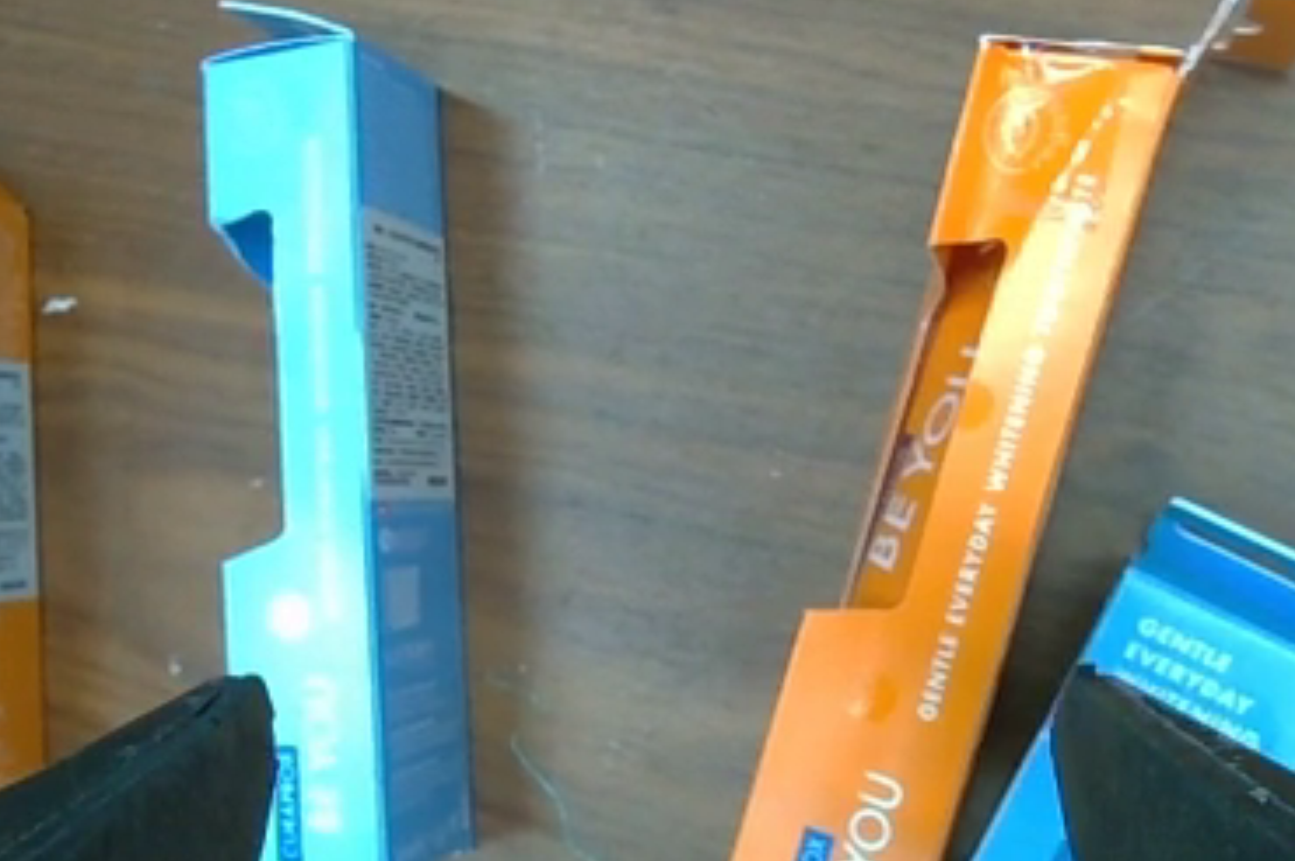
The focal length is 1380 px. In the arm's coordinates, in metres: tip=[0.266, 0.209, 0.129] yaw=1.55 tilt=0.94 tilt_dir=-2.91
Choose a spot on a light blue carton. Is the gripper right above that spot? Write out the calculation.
Light blue carton: pixel (344, 607)
Where the gripper would land: (822, 657)
Error right in the image ≈ -0.088 m
Error up in the image ≈ 0.008 m
Image right, in the arm's axes = (cos(yaw), sin(yaw)) = (cos(1.55), sin(1.55)) = (0.021, 1.000)
Image up, in the arm's axes = (-sin(yaw), cos(yaw)) = (-1.000, 0.021)
Move = error right × image right + error up × image up = -0.088 × (0.021, 1.000) + 0.008 × (-1.000, 0.021) = (-0.010, -0.088) m
Goal = tip + move = (0.266, 0.209) + (-0.010, -0.088) = (0.256, 0.121) m
Distance to move = √((-0.010)² + (-0.088)²) = 0.089 m
Lined up (within 0.02 m)? 0.089 ≥ 0.02, so no
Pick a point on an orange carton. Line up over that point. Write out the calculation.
Orange carton: pixel (890, 684)
Where the gripper would land: (822, 657)
Error right in the image ≈ 0.011 m
Error up in the image ≈ -0.004 m
Image right, in the arm's axes = (cos(yaw), sin(yaw)) = (cos(1.55), sin(1.55)) = (0.021, 1.000)
Image up, in the arm's axes = (-sin(yaw), cos(yaw)) = (-1.000, 0.021)
Move = error right × image right + error up × image up = 0.011 × (0.021, 1.000) + (-0.004) × (-1.000, 0.021) = (0.004, 0.011) m
Goal = tip + move = (0.266, 0.209) + (0.004, 0.011) = (0.270, 0.220) m
Distance to move = √(0.004² + 0.011²) = 0.012 m
Lined up before moving (within 0.02 m)? 0.012 < 0.02, so yes
